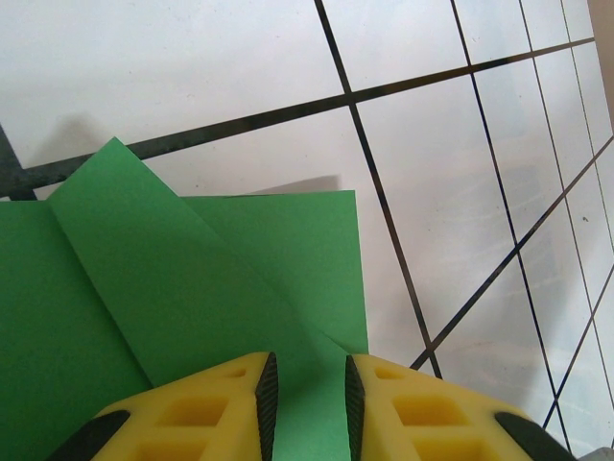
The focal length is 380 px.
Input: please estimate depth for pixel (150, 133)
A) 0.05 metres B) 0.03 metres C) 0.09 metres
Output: C) 0.09 metres
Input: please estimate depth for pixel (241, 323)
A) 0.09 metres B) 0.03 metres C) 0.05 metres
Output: A) 0.09 metres
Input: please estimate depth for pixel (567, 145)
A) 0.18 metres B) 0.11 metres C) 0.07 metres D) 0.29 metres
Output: D) 0.29 metres
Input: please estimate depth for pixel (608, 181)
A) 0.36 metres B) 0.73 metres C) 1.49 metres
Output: A) 0.36 metres
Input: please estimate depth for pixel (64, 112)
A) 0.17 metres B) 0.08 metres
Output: B) 0.08 metres
